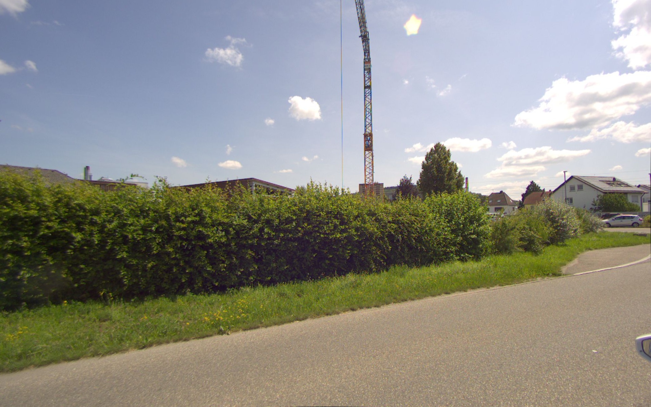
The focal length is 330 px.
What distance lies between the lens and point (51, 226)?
5721mm

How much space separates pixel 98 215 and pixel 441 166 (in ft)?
140

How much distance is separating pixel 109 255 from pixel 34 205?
1.41 m

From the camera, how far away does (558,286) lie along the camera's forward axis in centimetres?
736

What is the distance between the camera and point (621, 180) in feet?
248

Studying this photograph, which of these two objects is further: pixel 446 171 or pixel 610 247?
pixel 446 171

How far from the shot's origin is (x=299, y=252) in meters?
8.39

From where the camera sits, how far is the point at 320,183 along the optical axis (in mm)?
9244

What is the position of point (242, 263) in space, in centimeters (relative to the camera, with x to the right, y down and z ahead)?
(-196, 126, 764)

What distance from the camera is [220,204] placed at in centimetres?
747

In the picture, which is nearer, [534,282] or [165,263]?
[165,263]

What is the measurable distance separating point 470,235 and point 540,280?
4.13m

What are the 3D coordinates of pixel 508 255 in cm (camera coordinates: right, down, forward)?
(701, 185, 1296)

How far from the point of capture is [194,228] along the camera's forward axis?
6.91 m

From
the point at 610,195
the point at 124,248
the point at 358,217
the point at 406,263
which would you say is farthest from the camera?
the point at 610,195

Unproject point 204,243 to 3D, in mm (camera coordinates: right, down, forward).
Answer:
(-2647, 781, 7170)

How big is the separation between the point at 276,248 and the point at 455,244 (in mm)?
6949

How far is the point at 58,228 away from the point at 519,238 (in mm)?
16504

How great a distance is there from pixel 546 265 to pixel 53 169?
134 ft

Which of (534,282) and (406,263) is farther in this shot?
(406,263)

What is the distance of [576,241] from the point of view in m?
19.6

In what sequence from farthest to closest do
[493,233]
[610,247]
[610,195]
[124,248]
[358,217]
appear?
[610,195] > [610,247] > [493,233] > [358,217] > [124,248]

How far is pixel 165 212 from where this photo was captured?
269 inches
